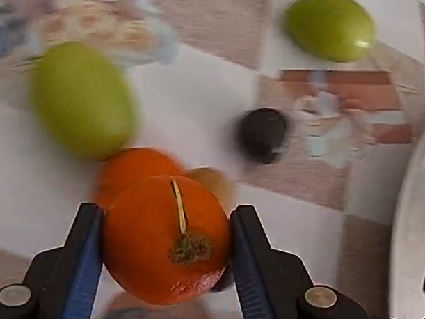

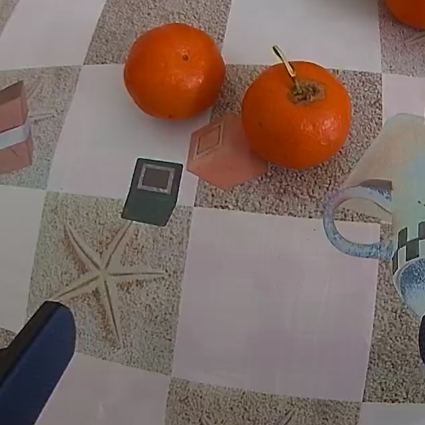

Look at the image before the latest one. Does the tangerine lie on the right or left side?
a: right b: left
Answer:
b
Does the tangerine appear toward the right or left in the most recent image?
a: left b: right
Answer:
b
